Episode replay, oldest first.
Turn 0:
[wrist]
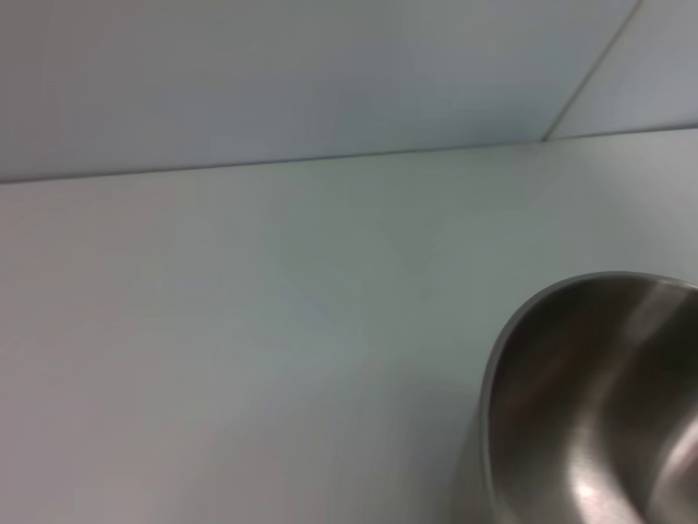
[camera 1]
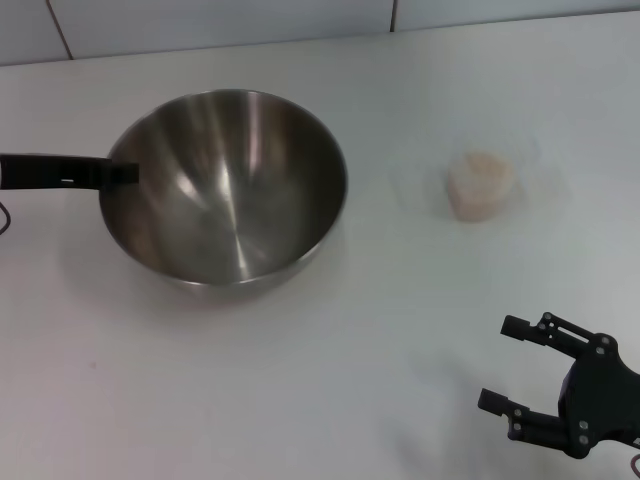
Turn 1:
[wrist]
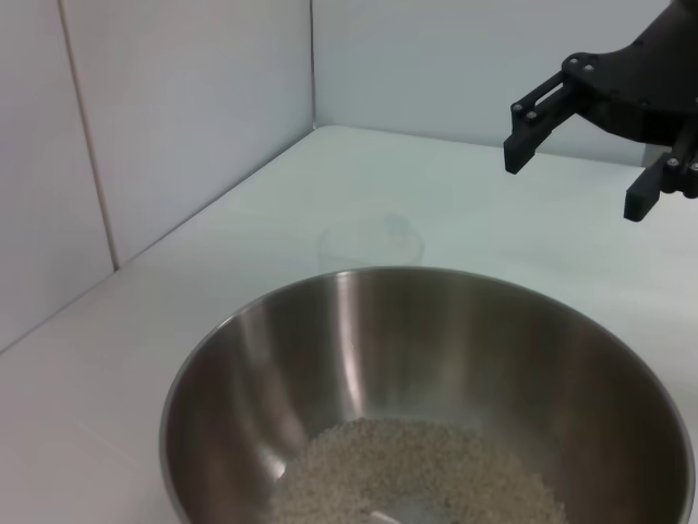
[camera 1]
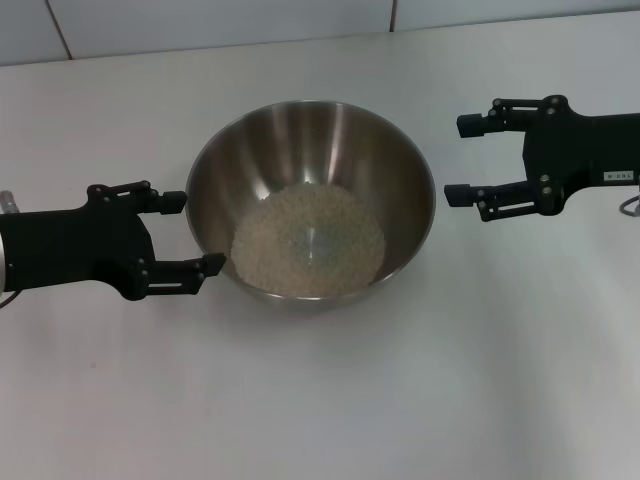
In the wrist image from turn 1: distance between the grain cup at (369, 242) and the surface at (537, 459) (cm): 27.5
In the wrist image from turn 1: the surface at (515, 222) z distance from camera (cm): 61.6
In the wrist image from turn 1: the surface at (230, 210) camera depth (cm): 64.2
